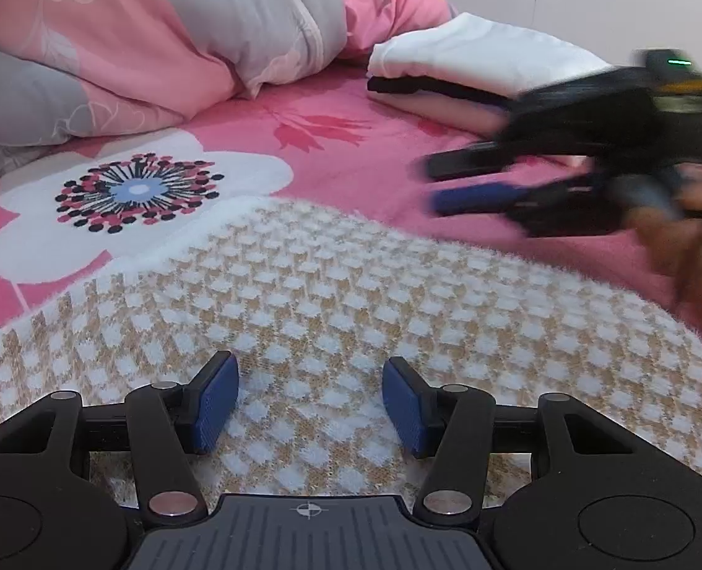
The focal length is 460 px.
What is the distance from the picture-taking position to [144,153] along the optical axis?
36.8 centimetres

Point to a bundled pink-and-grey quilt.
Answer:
(161, 39)

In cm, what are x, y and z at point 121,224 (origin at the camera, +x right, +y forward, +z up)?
(-15.3, 28.1, 4.0)

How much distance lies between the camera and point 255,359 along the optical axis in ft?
0.444

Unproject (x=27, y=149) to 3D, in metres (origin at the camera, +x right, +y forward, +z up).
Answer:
(-0.274, 0.313, 0.114)

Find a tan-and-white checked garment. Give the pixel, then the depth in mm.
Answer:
(309, 299), 154 mm

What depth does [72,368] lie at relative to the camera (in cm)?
12.6

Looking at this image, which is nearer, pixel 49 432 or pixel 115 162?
pixel 49 432

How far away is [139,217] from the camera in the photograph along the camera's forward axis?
290 millimetres

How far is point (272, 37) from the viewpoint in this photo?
444 mm

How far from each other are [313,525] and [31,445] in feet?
0.195

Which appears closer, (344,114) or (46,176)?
(46,176)

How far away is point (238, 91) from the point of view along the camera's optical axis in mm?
481

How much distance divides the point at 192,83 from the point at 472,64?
0.949 feet

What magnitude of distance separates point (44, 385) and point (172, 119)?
0.352 metres

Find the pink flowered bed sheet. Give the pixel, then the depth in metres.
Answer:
(346, 151), 0.413 metres

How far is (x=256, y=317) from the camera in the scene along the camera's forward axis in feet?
0.481

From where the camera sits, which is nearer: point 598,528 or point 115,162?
point 598,528

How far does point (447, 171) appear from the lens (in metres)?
0.236
